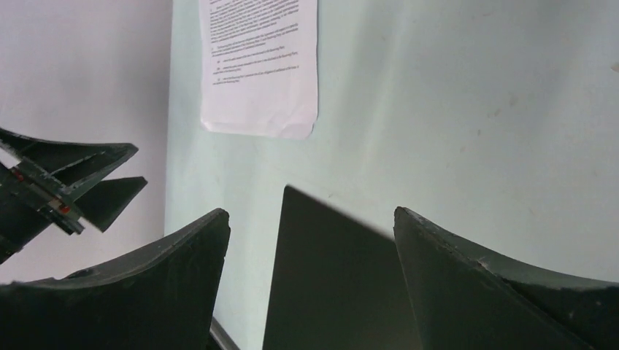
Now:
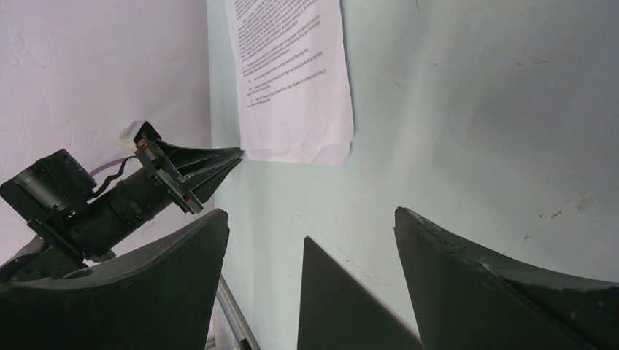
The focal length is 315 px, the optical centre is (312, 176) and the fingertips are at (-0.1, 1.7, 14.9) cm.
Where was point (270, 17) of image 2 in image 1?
[248, 11]
